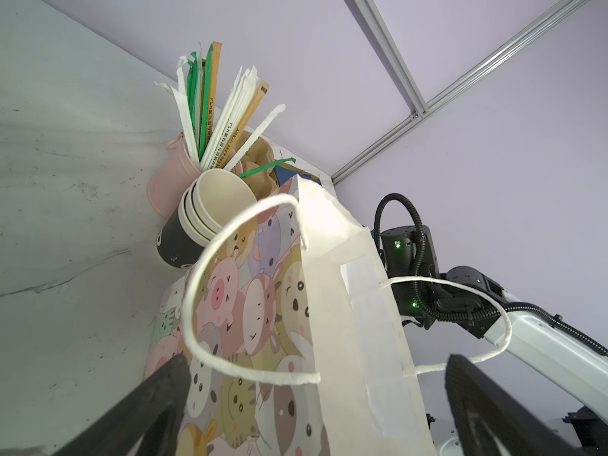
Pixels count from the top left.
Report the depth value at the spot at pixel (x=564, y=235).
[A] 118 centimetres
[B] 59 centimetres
B
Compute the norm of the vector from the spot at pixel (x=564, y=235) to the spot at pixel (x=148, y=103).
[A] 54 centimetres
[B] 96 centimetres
B
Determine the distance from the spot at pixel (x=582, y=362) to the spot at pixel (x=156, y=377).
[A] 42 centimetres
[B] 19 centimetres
A
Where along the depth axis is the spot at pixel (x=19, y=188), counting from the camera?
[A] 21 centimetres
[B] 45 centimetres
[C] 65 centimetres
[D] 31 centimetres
D
